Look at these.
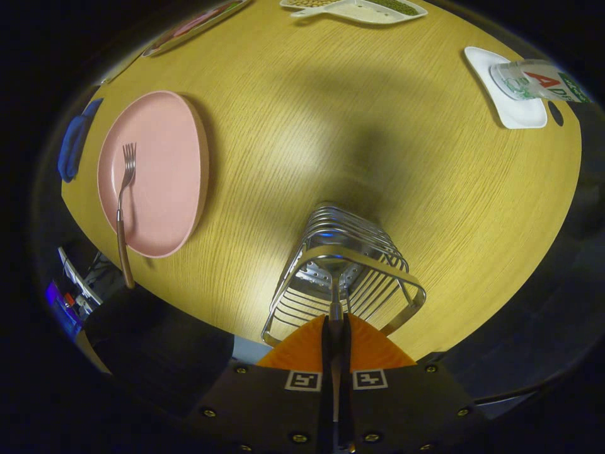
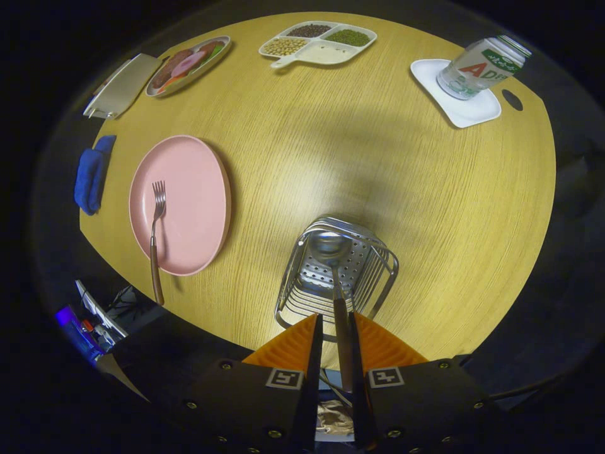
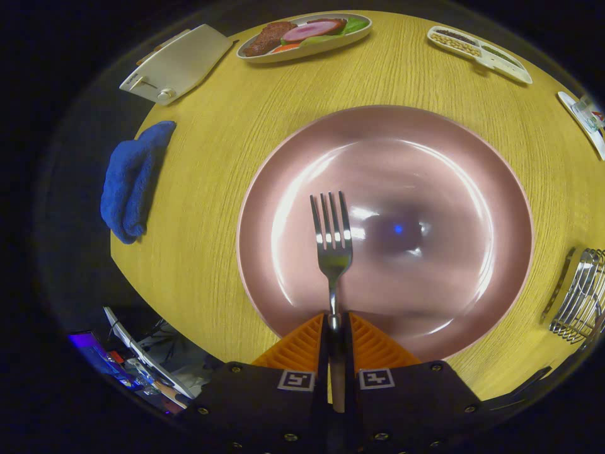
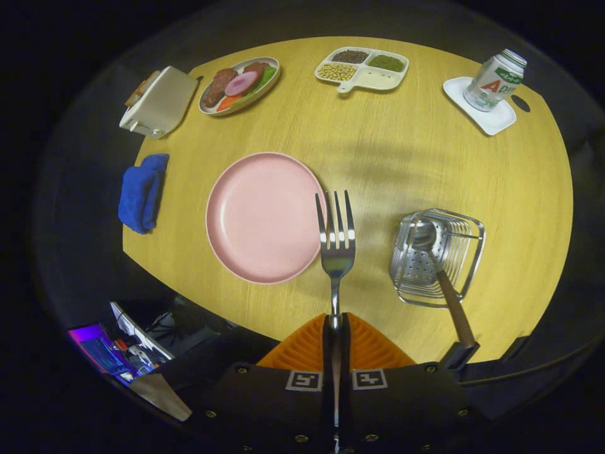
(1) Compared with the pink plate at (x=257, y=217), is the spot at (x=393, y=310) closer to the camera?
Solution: Yep.
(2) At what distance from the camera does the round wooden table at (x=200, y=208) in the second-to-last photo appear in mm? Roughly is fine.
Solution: 197
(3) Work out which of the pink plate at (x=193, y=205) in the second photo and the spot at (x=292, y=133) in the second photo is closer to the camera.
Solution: spot at (x=292, y=133) in the second photo
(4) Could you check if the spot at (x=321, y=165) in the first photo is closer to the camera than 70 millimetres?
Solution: Nope.
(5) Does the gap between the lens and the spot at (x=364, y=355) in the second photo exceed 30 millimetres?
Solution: Yep.
